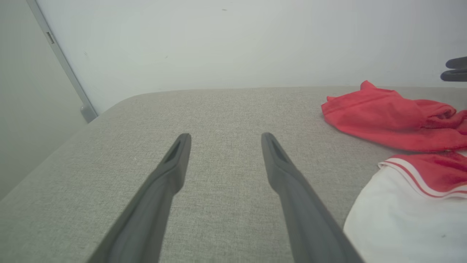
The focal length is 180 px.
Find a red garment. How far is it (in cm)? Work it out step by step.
Position in the image: (419, 125)
Edge pixels: (388, 146), (402, 97)
Span in pixels = √((402 − 388)² + (146 − 97)²) = 51 px
Physical span ≈ 6.5 cm
Distance = focal length × physical span / span in pixels = 180 × 6.5 / 51 = 22.9 cm
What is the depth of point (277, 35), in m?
0.511
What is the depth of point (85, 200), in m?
0.209
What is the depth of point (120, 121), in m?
0.355
